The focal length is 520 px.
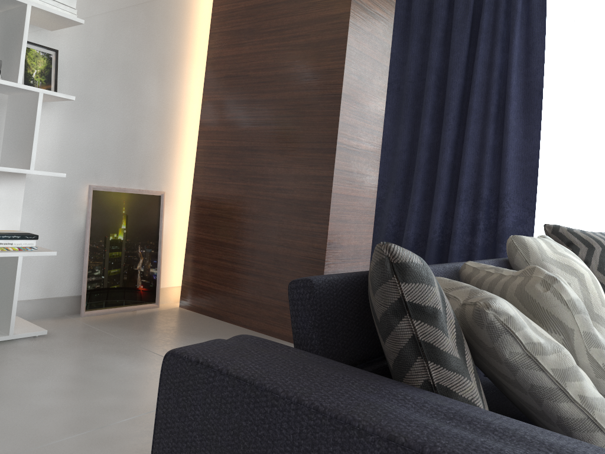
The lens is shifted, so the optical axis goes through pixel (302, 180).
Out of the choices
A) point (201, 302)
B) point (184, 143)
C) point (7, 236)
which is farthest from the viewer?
point (184, 143)

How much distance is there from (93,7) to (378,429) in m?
2.78

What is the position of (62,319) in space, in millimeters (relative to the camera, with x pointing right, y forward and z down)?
(-1231, 2674, 713)

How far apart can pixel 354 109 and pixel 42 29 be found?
1.61m

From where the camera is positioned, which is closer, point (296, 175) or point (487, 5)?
point (296, 175)

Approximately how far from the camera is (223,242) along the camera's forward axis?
9.96ft

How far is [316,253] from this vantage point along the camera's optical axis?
263cm

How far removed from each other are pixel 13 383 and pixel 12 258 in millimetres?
657

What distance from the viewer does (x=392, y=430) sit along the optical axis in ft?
1.85

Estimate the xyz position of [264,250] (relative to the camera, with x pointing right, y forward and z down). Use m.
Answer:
(-0.20, 2.84, 0.38)

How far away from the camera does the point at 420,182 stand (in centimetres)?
404

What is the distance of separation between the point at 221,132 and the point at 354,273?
2250 millimetres

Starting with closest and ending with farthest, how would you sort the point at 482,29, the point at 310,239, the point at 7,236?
the point at 7,236, the point at 310,239, the point at 482,29

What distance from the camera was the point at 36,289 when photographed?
2.63 meters

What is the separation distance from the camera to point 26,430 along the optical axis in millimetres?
1495

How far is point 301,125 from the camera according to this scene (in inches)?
109

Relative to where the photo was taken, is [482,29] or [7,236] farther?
[482,29]

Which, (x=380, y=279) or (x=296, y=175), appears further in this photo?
(x=296, y=175)

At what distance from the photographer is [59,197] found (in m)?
2.70

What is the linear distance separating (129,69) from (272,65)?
32.3 inches

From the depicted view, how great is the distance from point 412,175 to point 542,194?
38.4 inches

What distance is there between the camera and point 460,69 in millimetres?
3934

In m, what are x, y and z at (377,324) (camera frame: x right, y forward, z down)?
(0.11, 0.77, 0.21)
